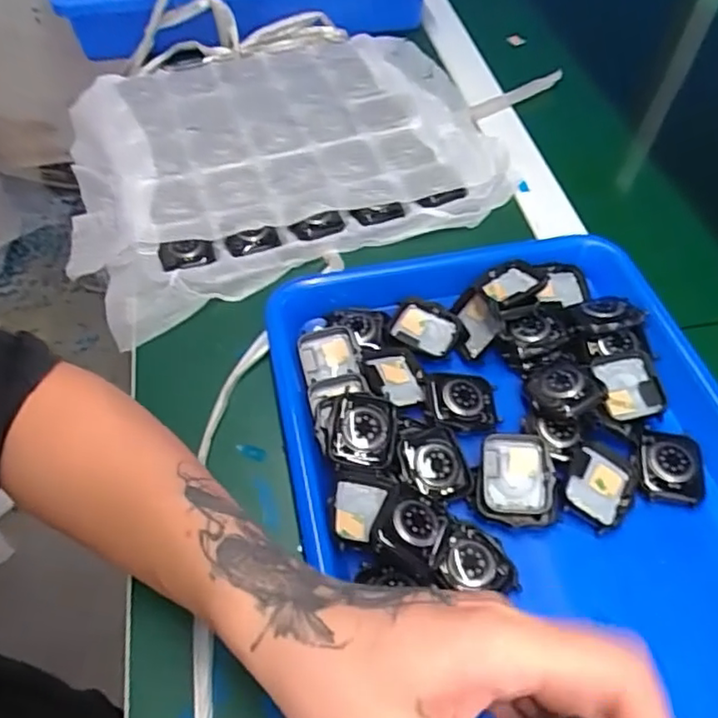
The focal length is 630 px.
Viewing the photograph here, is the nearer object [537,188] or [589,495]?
[589,495]

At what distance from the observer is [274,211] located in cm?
48.3

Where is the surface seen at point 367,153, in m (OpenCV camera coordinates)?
(0.007, -0.174, 0.537)

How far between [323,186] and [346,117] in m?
0.105

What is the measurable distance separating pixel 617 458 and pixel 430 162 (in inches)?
11.17

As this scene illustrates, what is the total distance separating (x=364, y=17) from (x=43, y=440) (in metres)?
0.630

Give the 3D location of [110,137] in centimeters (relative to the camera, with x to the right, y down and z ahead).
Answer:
(-21.8, -19.4, 55.5)

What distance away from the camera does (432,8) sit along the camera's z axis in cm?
71.3

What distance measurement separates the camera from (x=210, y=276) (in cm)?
44.3

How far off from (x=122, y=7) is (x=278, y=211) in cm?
32.8

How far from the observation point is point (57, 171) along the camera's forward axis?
5.094ft

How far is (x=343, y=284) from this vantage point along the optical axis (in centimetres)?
42.7

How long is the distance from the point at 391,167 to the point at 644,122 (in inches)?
27.37

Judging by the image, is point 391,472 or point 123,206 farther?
point 123,206

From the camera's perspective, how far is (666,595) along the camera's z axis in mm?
325

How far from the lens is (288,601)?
23.0cm

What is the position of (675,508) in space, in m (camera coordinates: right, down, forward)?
(0.174, 0.082, 0.347)

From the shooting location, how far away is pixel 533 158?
54.6 centimetres

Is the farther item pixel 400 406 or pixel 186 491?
pixel 400 406

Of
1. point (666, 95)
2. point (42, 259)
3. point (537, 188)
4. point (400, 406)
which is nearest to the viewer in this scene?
point (400, 406)

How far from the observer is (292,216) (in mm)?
477

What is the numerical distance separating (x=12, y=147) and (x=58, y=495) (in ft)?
4.830

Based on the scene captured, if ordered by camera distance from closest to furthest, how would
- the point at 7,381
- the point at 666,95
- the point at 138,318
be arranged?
the point at 7,381 < the point at 138,318 < the point at 666,95
